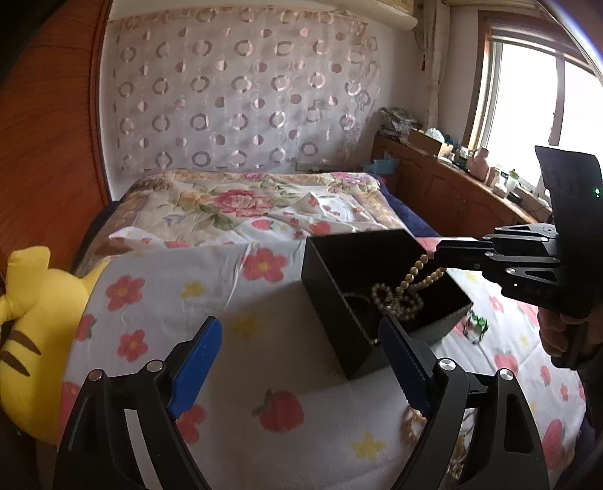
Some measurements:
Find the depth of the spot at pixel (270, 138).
About 1756 mm from the camera.
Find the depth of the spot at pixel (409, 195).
About 1701 mm from the camera.
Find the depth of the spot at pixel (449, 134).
About 1548 mm from the camera.
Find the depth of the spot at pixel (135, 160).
About 1462 mm from the camera.
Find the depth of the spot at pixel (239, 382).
About 158 mm from the camera.
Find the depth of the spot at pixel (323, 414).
About 146 mm from the camera.
